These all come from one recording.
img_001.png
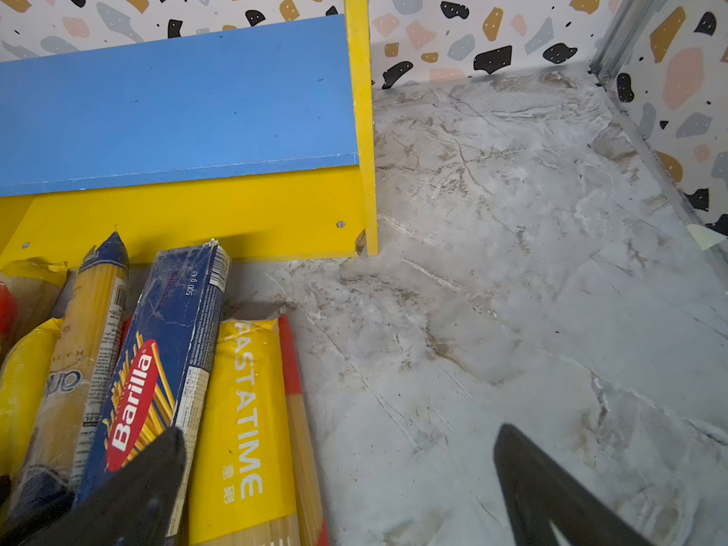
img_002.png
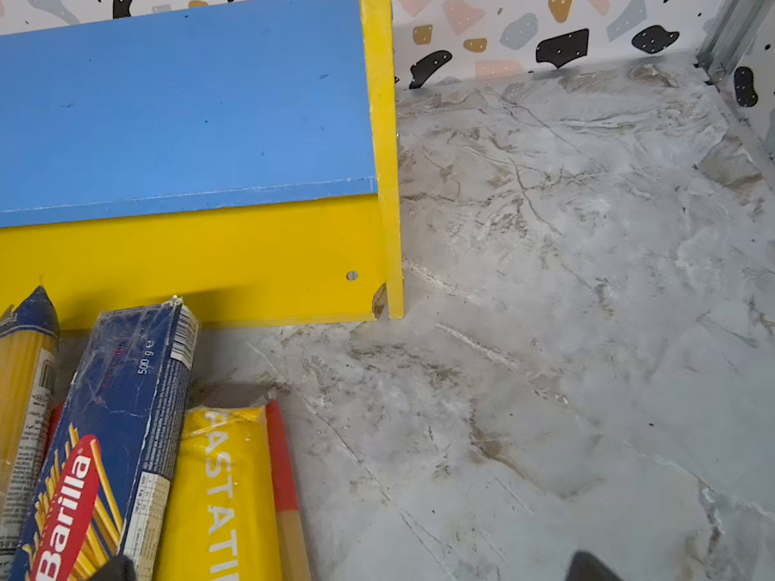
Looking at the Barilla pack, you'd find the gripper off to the right in this shot.
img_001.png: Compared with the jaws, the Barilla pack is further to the left in the image.
